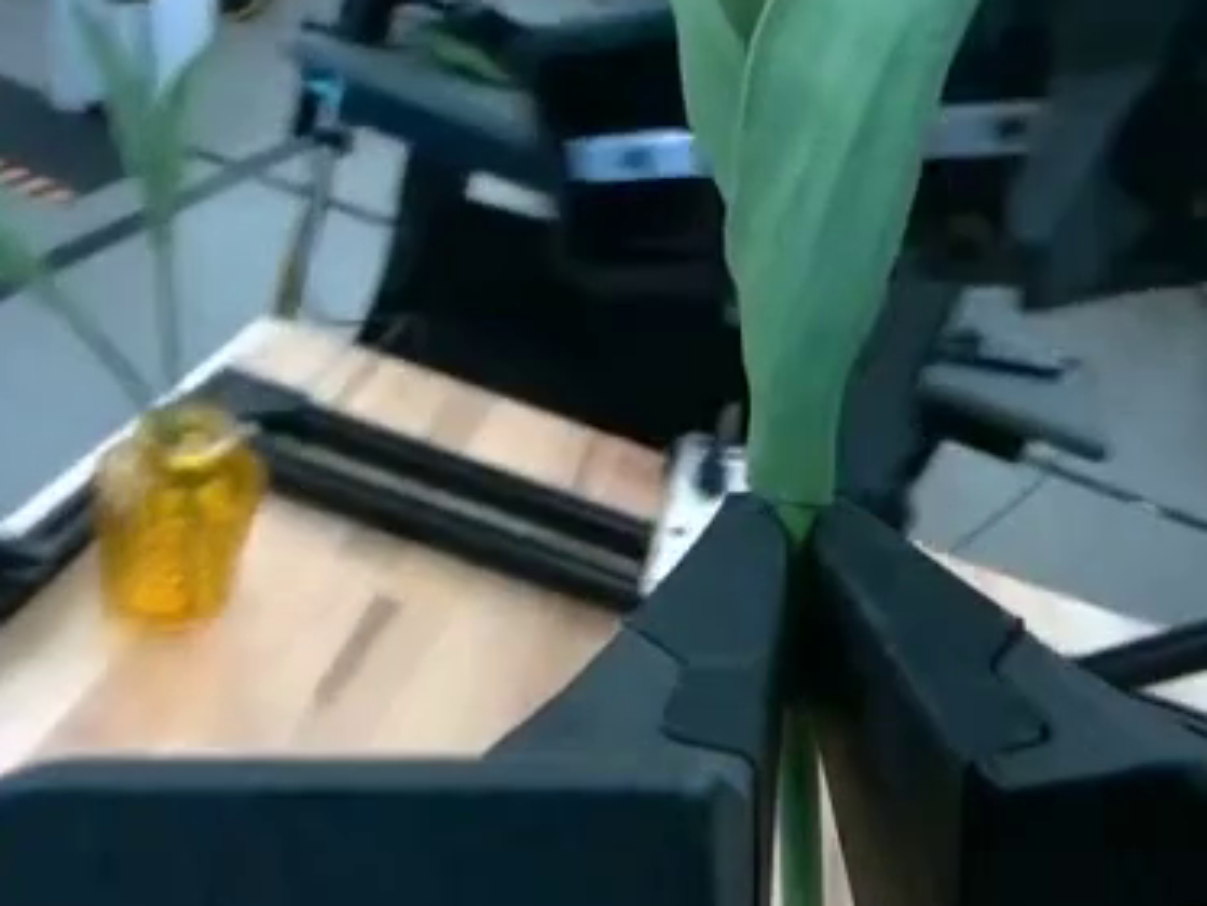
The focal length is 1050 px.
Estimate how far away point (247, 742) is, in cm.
46.6
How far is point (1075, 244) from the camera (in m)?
0.156
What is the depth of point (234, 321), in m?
2.241
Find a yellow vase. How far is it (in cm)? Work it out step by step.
Pixel: (182, 474)
Endpoints: (135, 620), (205, 404)
Span in the image = sqrt((205 - 135)^2 + (620 - 404)^2) = 227 px
True span ≈ 10.9 cm
Depth = focal length * true span / span in the image = 1050 * 10.9 / 227 = 50.4 cm
